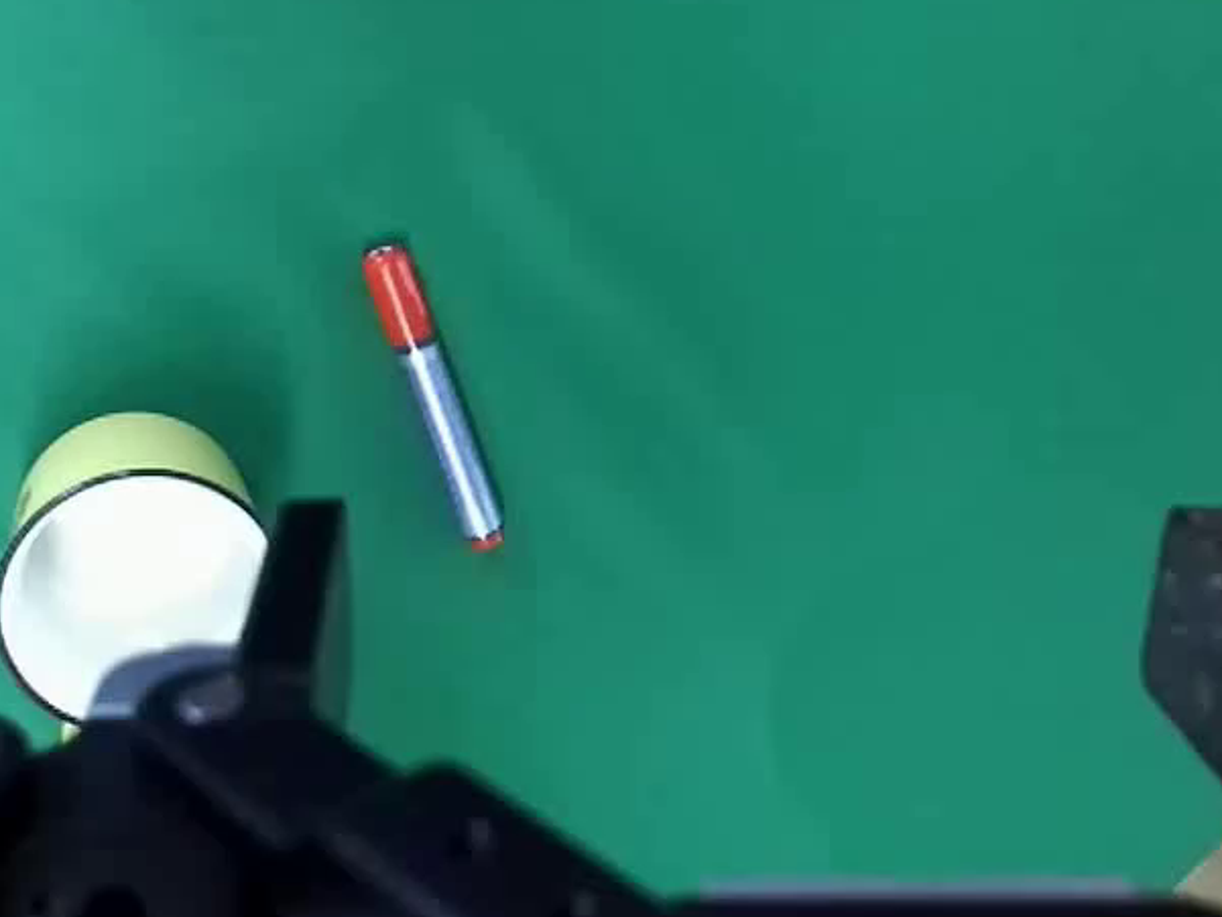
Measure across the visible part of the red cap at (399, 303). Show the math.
Actual span ~ 4.0 cm
Opposite edges: (380, 247), (415, 347)
Span in the image = sqrt((415 - 380)**2 + (347 - 247)**2) = 106 px
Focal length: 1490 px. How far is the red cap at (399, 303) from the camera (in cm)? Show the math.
Distance = focal length * actual span / span in the image = 1490 * 4.0 / 106 = 56.2 cm
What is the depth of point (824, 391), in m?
0.637
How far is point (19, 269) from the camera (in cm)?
53.5
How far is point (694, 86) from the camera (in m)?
0.582
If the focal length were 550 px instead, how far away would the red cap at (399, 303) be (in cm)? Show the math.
Distance = focal length * actual span / span in the image = 550 * 4.0 / 106 = 20.8 cm
